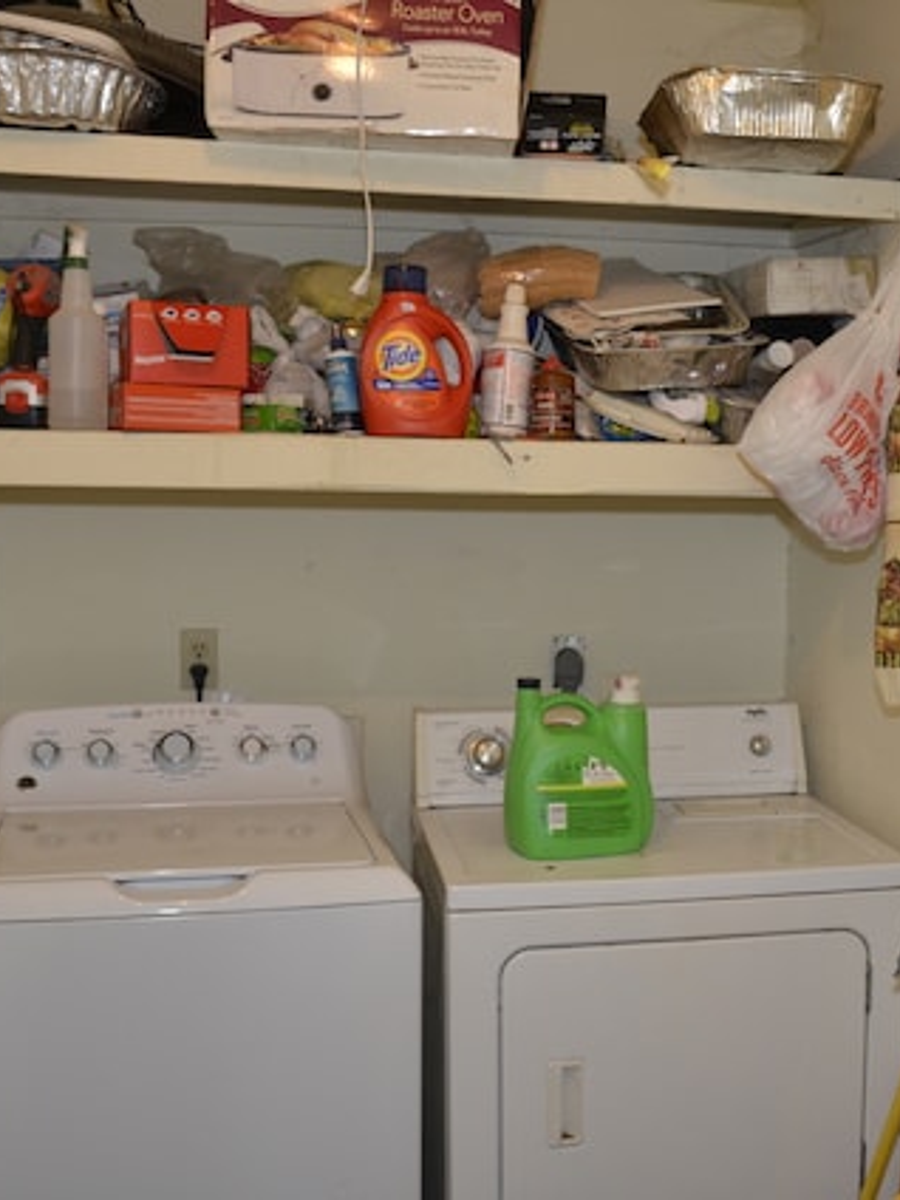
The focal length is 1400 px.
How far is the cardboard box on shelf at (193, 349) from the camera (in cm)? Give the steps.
Edge pixels: (121, 339), (251, 348)
Physical span ≈ 18.3 cm
Span in pixels = sqrt((251 - 121)^2 + (348 - 339)^2) = 130 px
Distance from the camera = focal length * physical span / span in pixels = 1400 * 18.3 / 130 = 197.1 cm
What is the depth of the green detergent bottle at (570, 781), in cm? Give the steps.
Edge pixels: (539, 680), (540, 862)
Physical span ≈ 26.0 cm
Span in pixels = sqrt((540 - 539)^2 + (862 - 680)^2) = 182 px
Distance from the camera = focal length * physical span / span in pixels = 1400 * 26.0 / 182 = 200.0 cm
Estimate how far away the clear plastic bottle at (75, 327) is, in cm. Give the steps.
Edge pixels: (78, 224), (77, 431)
Physical span ≈ 29.0 cm
Span in pixels = sqrt((78 - 77)^2 + (431 - 224)^2) = 207 px
Distance from the camera = focal length * physical span / span in pixels = 1400 * 29.0 / 207 = 196.1 cm
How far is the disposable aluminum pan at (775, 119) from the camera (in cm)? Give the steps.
Edge pixels: (642, 111), (873, 127)
Physical span ≈ 33.6 cm
Span in pixels = sqrt((873 - 642)^2 + (127 - 111)^2) = 232 px
Distance from the camera = focal length * physical span / span in pixels = 1400 * 33.6 / 232 = 202.8 cm
